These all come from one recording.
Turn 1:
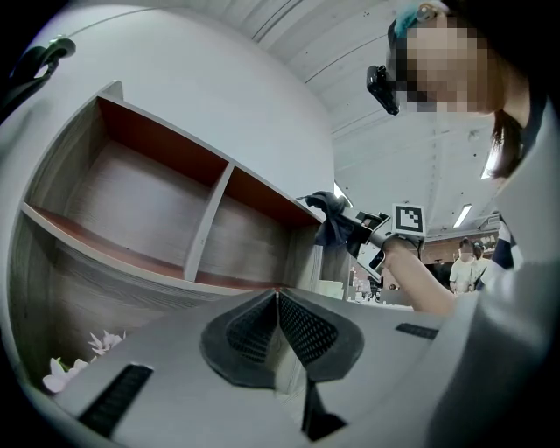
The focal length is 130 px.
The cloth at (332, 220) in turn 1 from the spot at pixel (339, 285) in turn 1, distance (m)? 0.24
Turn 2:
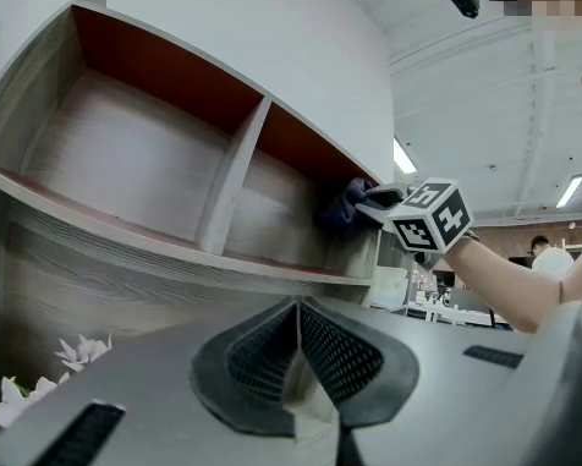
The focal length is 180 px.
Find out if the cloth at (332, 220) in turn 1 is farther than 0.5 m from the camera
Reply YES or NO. NO
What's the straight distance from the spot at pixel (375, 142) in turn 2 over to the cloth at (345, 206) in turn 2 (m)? 0.44
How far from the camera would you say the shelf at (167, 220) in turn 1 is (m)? 0.24
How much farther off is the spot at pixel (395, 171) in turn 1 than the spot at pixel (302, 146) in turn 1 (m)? 1.15
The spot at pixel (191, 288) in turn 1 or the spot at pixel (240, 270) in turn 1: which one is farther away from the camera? spot at pixel (240, 270) in turn 1
